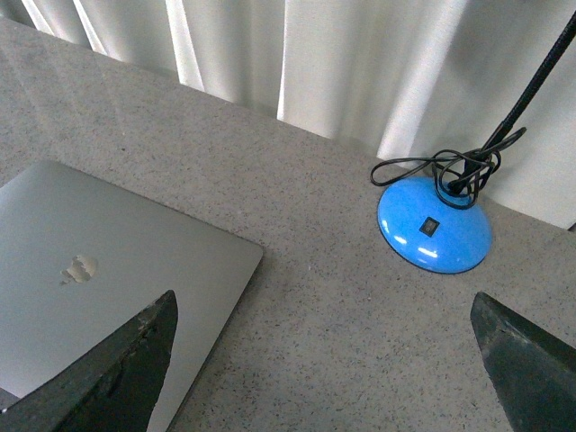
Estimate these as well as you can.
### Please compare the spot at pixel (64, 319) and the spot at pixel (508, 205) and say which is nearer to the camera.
the spot at pixel (64, 319)

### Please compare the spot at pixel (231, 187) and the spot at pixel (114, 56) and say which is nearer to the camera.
the spot at pixel (231, 187)

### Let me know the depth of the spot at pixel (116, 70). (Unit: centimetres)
56.8 cm

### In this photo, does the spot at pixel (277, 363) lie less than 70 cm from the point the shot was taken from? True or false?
true

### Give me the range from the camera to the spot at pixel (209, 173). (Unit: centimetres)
45.6 cm

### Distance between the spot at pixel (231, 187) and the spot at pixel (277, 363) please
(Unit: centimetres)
21.7 cm

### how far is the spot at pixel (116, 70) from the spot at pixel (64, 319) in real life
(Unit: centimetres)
41.6 cm

